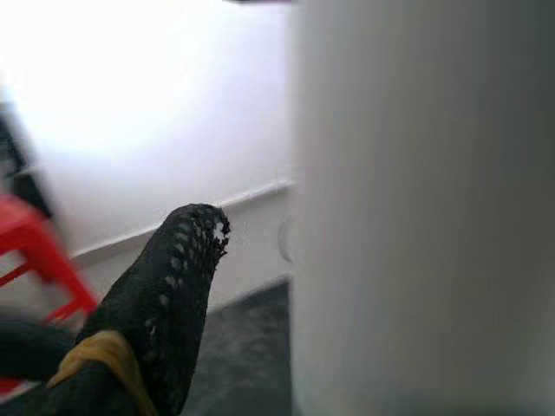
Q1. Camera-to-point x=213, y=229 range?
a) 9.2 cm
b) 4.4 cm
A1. a

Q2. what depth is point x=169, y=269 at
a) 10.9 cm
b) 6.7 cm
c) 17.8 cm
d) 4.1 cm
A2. b

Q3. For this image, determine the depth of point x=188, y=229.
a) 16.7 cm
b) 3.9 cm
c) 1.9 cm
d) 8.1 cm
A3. d

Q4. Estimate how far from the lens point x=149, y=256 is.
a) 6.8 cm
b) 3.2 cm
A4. a

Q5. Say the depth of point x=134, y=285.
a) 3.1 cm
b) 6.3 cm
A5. b

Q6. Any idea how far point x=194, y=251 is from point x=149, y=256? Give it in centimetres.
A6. 0.9 cm

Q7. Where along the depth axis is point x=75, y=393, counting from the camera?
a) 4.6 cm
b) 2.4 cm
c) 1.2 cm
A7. a

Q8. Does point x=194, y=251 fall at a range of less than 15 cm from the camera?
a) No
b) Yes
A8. b

